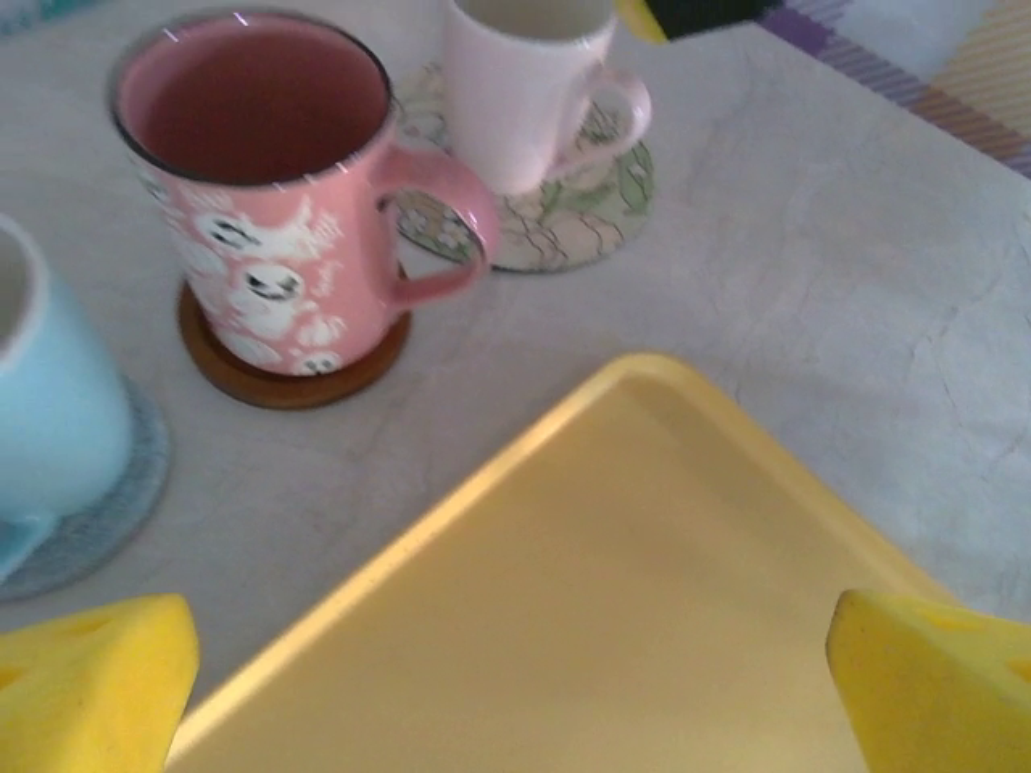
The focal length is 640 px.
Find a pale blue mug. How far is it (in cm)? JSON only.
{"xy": [66, 414], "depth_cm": 19.5}
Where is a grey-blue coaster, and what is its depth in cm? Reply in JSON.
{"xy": [87, 538], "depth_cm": 24.3}
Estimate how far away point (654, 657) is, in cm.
25.3
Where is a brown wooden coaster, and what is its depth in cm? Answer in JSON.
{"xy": [245, 382], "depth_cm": 28.0}
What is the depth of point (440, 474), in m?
0.28
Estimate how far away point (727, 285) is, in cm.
35.6
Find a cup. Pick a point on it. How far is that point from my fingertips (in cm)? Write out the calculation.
Where the fingertips would meet: at (511, 627), depth ≈ 9.3 cm
Cup: at (255, 116), depth ≈ 23.4 cm
Ahead = object depth - fingertip depth = 23.4 - 9.3 = 14.1 cm
Right of the fingertips ≈ -9.4 cm
Down from the fingertips ≈ -13.6 cm
Straight-line distance = √(ahead² + right² + down²) = √(14.1² + (-9.4)² + (-13.6)²) = 21.7 cm
